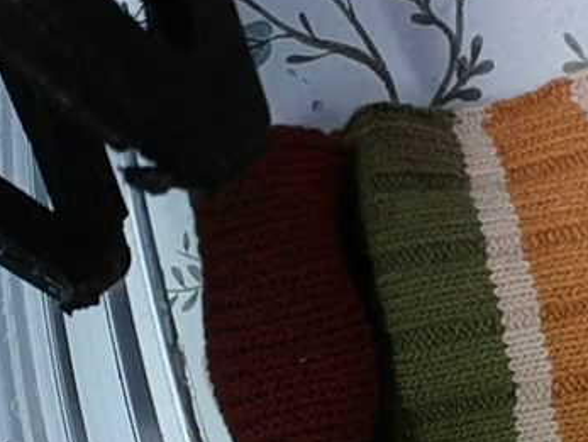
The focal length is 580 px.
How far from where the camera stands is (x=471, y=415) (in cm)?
8.5

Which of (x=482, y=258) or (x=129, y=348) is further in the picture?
(x=129, y=348)

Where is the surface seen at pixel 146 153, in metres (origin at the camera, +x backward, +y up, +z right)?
(-0.062, 0.007, -0.016)

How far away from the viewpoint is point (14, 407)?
165 millimetres

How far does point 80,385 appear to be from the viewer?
0.15 m

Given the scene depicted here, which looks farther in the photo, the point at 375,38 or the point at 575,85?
the point at 375,38

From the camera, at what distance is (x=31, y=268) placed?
0.09 metres

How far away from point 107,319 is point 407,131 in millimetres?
96

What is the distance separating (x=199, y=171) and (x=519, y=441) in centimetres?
6.3

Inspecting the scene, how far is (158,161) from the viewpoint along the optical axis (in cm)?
6.2

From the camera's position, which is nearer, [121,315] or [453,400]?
[453,400]

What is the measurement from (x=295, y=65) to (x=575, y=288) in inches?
3.15

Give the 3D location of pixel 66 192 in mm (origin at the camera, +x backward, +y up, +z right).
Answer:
(-95, 5, -39)

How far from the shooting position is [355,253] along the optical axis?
0.10 m

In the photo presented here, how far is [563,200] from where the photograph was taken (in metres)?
0.09

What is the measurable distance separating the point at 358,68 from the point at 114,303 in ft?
0.29

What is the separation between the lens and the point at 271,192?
0.301ft

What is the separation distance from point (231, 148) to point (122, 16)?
0.02m

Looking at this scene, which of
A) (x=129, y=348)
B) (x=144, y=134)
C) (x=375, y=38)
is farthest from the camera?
(x=129, y=348)

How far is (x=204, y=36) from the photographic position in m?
0.07

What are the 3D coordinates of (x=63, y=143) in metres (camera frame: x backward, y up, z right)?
(-0.098, 0.014, -0.042)

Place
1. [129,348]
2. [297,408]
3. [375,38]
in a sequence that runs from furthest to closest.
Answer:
[129,348] → [375,38] → [297,408]
